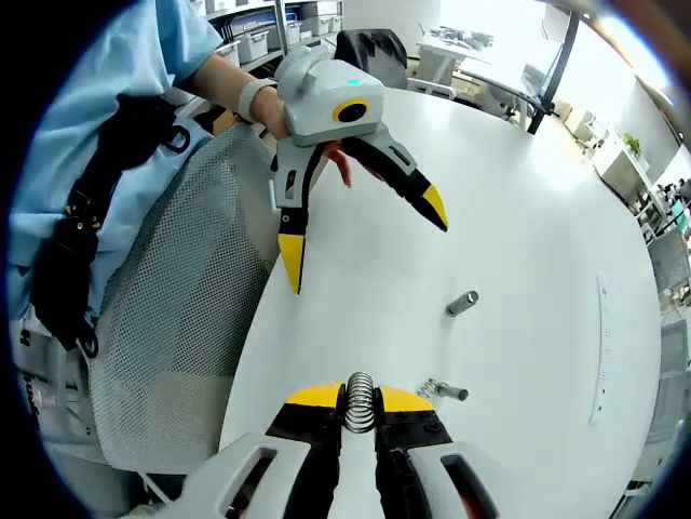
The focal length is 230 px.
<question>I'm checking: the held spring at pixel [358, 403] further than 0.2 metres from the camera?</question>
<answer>no</answer>
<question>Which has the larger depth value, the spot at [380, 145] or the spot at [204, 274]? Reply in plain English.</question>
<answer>The spot at [204, 274] is farther.</answer>
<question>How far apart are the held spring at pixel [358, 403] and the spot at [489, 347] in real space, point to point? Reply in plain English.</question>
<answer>It comes to 0.219 metres.</answer>
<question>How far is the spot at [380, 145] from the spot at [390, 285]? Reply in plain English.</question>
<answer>About 0.157 metres.</answer>
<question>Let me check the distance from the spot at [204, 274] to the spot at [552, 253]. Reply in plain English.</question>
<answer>About 0.526 metres apart.</answer>
